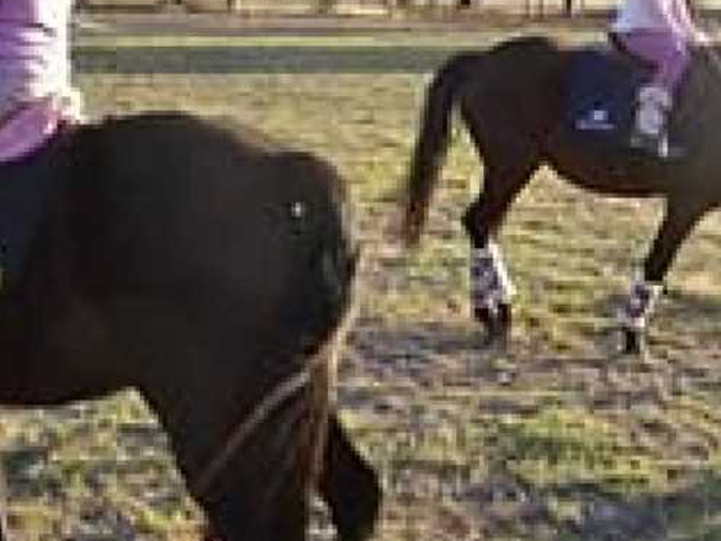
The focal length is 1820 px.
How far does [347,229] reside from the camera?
16.5 ft

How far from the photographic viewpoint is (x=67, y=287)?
17.1 ft

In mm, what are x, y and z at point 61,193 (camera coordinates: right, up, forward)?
(-862, 223, 5210)

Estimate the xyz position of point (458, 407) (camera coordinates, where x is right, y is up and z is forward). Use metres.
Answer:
(0.48, -0.67, 8.93)

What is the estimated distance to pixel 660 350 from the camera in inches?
407

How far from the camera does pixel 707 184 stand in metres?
10.2

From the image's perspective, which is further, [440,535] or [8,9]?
[440,535]

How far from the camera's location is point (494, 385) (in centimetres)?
942

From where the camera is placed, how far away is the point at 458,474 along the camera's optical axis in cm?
783

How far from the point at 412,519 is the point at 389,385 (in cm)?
211

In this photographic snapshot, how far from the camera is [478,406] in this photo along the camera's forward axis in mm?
8987

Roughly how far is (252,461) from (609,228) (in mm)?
9789

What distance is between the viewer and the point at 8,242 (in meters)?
5.20

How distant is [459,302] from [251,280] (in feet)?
21.3

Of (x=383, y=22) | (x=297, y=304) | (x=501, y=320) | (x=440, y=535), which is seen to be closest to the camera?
(x=297, y=304)

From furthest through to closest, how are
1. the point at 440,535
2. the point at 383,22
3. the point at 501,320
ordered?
the point at 383,22 > the point at 501,320 > the point at 440,535

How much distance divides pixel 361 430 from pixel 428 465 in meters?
0.60

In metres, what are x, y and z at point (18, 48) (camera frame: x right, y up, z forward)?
(-1.01, 0.65, 5.30)

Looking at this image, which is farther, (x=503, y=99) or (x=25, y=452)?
(x=503, y=99)

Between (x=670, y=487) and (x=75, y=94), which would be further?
(x=670, y=487)

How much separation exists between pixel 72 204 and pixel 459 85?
579 cm

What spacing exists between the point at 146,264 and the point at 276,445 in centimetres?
62

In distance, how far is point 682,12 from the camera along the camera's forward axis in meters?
10.2
